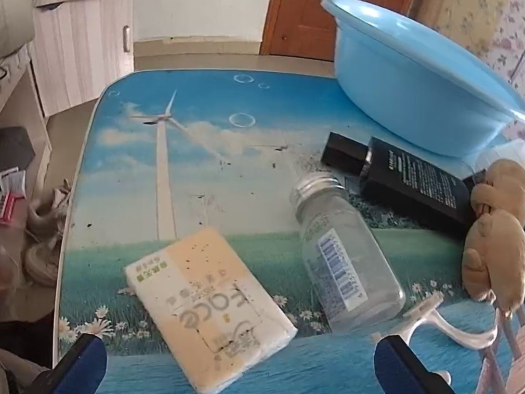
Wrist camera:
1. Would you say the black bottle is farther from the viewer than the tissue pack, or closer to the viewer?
farther
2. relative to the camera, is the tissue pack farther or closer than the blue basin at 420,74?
closer
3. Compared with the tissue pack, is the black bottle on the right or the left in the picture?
right
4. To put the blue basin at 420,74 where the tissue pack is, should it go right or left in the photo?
left
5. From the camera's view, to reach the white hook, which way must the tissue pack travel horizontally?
right
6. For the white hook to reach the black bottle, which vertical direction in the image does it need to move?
up
